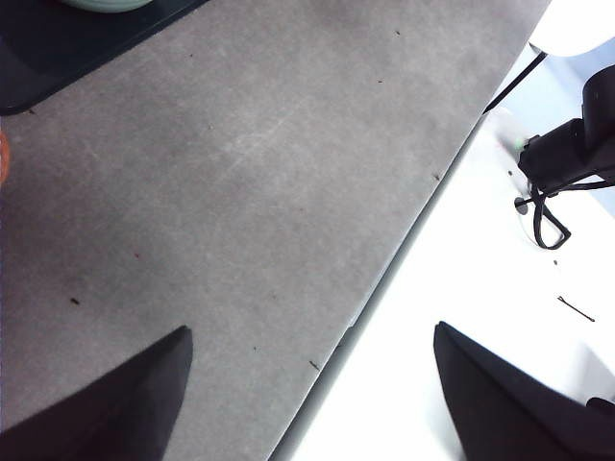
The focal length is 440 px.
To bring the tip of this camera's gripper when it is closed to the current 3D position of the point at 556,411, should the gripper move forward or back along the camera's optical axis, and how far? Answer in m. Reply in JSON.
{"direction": "back", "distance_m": 0.047}

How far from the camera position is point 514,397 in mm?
81

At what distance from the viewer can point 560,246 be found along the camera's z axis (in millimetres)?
471

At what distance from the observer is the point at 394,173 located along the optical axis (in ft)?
1.302

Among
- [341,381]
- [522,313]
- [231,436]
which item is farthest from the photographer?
[522,313]

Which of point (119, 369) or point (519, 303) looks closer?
point (119, 369)

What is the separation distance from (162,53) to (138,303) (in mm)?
185

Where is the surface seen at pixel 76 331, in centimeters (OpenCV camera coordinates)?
(-13.5, 5.7, 24.9)

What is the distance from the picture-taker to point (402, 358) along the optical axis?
343 millimetres

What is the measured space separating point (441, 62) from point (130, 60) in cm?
32.0

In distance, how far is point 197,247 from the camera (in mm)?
295

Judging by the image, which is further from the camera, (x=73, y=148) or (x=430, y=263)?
(x=430, y=263)

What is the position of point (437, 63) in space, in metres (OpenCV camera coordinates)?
(0.132, -0.180, 0.472)

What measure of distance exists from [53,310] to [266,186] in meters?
0.160

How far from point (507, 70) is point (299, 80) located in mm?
298

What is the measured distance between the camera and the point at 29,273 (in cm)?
24.7

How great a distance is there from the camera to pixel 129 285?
0.881ft

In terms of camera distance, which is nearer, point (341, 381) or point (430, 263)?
point (341, 381)

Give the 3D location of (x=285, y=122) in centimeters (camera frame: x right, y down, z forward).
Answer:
(-2.4, -8.9, 35.7)

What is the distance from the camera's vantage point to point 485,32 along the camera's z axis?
1.748 ft

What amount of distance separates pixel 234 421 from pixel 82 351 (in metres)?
0.100

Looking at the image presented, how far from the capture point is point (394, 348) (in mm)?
342

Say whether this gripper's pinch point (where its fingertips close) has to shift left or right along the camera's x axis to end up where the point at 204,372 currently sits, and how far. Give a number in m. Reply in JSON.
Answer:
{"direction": "left", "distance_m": 0.070}

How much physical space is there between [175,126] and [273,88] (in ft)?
0.303

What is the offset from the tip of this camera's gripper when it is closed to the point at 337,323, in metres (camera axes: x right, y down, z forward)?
(0.016, 0.039, 0.203)

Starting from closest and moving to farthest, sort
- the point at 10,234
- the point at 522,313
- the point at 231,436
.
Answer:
the point at 10,234 < the point at 231,436 < the point at 522,313

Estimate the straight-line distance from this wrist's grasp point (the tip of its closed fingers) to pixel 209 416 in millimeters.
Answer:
180
